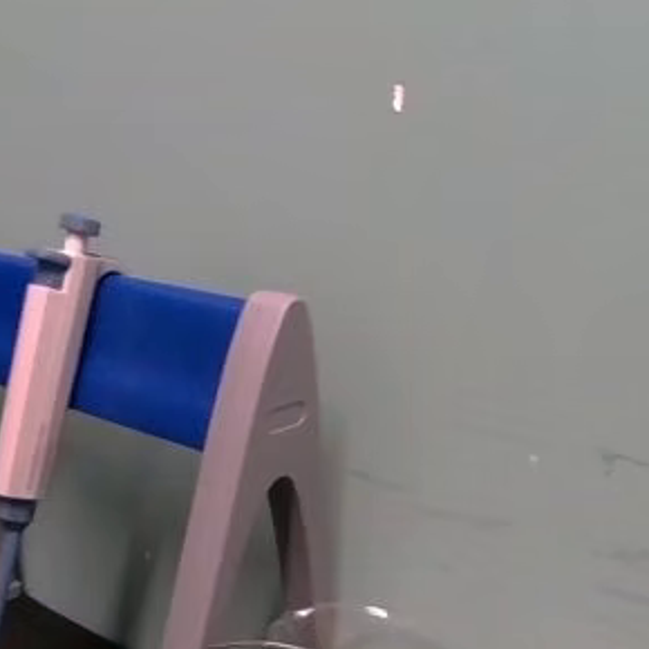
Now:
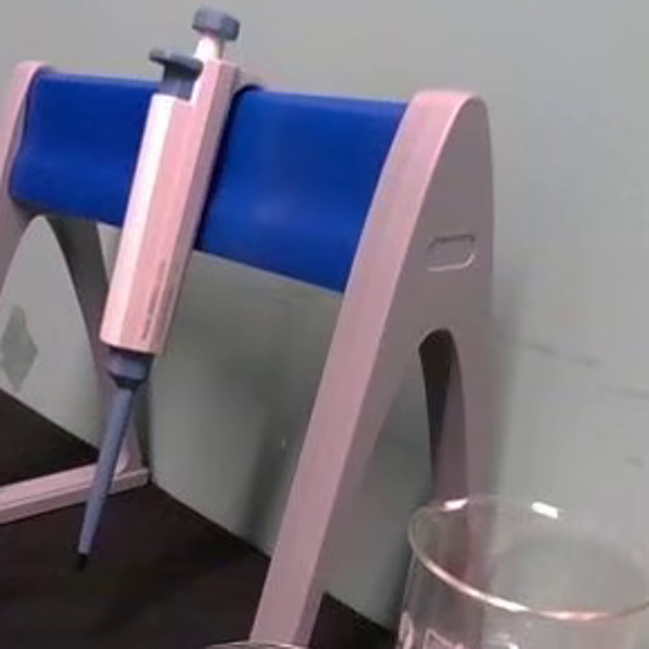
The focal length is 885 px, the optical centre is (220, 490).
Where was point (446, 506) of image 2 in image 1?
[296, 615]
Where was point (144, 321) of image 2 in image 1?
[29, 472]
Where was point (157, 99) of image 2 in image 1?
[33, 288]
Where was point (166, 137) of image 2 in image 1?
[43, 320]
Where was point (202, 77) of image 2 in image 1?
[71, 269]
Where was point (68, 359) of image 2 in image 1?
out of view
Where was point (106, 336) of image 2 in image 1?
out of view
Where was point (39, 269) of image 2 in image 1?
out of view
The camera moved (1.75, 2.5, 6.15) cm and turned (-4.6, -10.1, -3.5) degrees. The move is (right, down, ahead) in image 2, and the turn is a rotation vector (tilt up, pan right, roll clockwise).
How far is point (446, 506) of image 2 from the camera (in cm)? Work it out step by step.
Same point in image 1: (296, 615)
Lens distortion: small
Without the rotation = (296, 615) rotated by (4.6, 10.1, 3.5) degrees = (450, 555)
Disparity in y = 555 - 506 = 49 px
Pixels from centre = 555 - 490 = 65 px
Depth = (focal length · move down - pixels from centre · move ahead) / disparity = (885 · 2.5 - 65 · 6.15) / 49 = (2212.5 - 399.75) / 49 = 1812.75 / 49 = 37.0 cm
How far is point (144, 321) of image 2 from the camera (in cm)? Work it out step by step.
Same point in image 1: (29, 472)
Lens distortion: small
Without the rotation = (29, 472) rotated by (4.6, 10.1, 3.5) degrees = (191, 395)
Disparity in y = 395 - 321 = 74 px
Pixels from centre = 395 - 490 = -95 px
Depth = (focal length · move down - pixels from centre · move ahead) / disparity = (885 · 2.5 - (-95) · 6.15) / 74 = (2212.5 - (-584.25)) / 74 = 2796.75 / 74 = 37.8 cm
